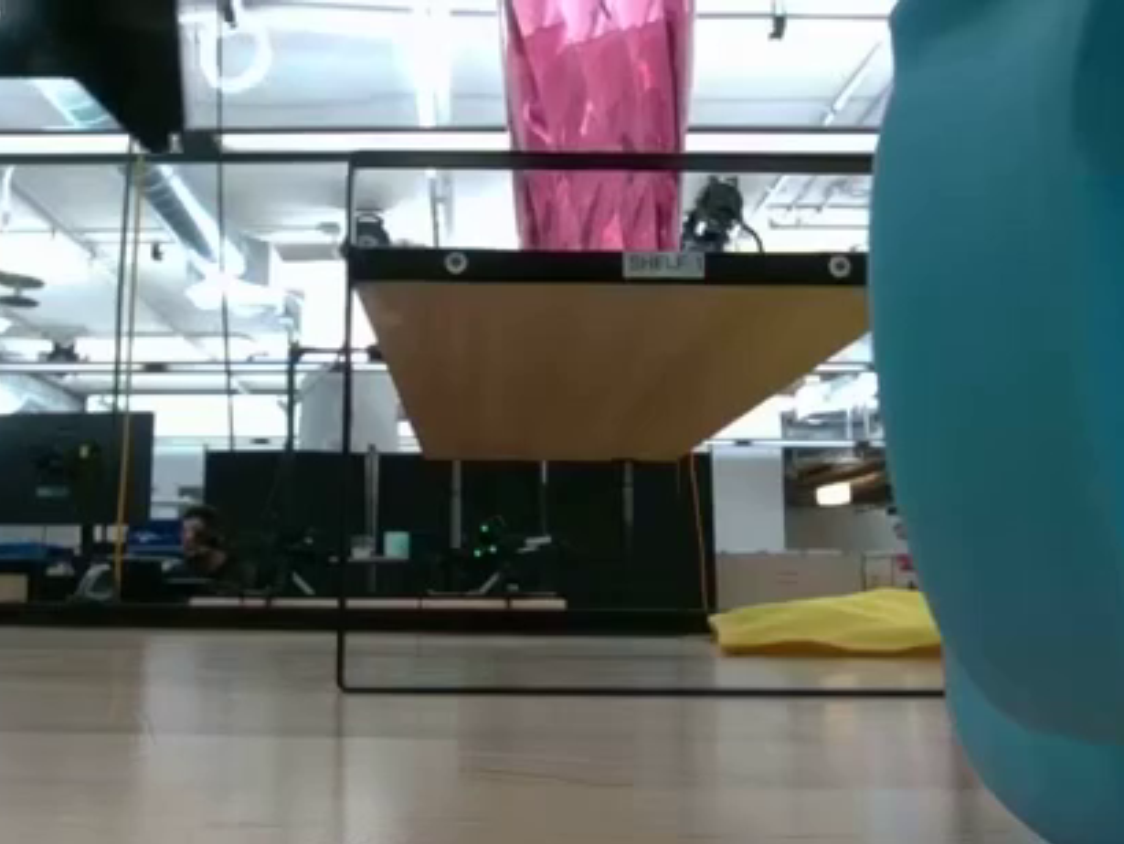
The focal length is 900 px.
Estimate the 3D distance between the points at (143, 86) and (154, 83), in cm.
0.4
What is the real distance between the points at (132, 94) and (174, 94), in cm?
2.5
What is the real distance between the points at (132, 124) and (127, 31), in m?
0.037
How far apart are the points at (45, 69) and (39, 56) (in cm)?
0.6
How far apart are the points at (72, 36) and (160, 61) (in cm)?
4.3
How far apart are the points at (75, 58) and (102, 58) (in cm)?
1.0
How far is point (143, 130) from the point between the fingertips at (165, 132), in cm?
1.0
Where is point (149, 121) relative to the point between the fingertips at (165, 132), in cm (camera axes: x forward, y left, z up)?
0.4, 0.8, 0.6
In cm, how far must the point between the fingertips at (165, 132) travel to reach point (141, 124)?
1.1
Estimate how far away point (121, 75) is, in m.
0.363
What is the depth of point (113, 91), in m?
0.359
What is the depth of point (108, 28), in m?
0.335
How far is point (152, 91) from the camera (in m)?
0.344
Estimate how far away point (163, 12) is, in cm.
34.4
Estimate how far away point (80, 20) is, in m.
0.360
